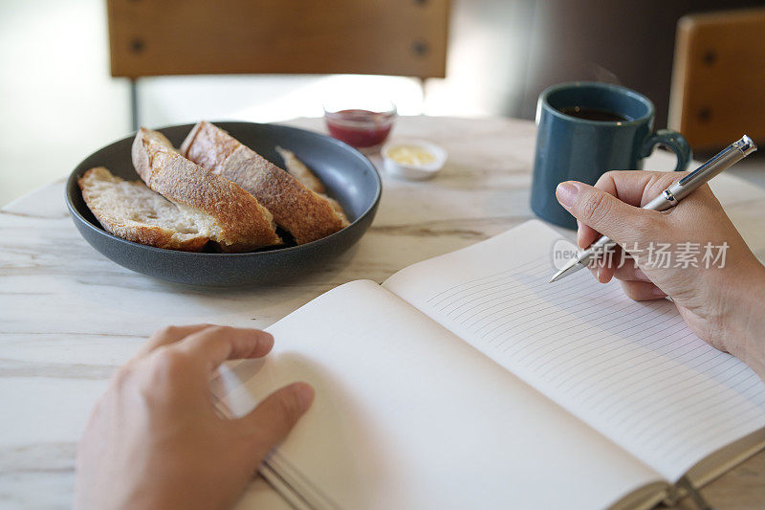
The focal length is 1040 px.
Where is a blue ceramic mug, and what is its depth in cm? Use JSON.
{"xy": [593, 139], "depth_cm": 66.3}
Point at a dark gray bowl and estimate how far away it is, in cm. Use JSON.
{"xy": [241, 266], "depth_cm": 58.0}
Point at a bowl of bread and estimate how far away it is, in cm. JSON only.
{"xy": [224, 202], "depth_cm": 60.0}
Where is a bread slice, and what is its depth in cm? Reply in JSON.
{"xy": [263, 183], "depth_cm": 62.9}
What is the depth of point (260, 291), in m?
0.61
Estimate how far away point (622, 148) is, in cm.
66.5
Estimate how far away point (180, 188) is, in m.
0.61
